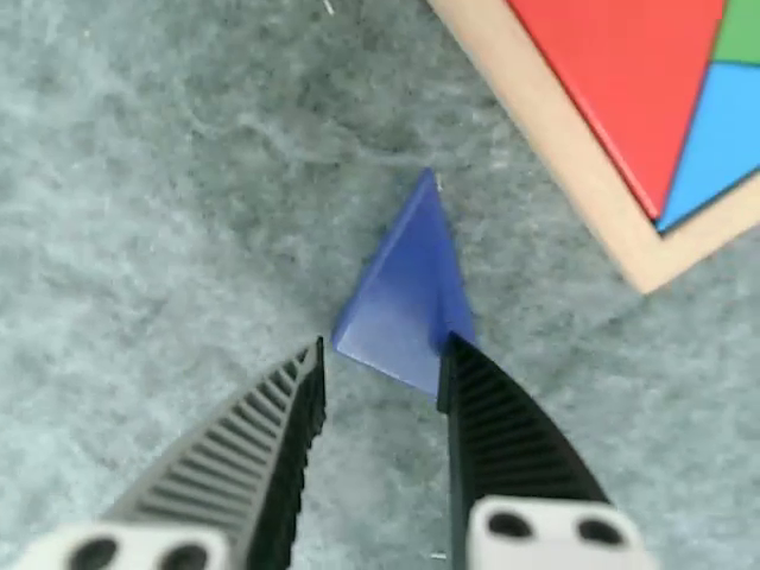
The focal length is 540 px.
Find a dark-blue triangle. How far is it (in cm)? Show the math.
Pixel: (410, 285)
Endpoints: (373, 255), (468, 305)
Size in the image = √((468 - 373)² + (305 - 255)²) = 107 px
Physical size ≈ 2.4 cm
Depth = focal length × physical size / size in the image = 540 × 2.4 / 107 = 12.1 cm
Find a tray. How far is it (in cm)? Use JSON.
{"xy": [552, 118], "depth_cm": 10.1}
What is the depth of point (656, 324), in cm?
12.7
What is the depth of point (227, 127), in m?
0.109
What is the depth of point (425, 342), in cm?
12.4
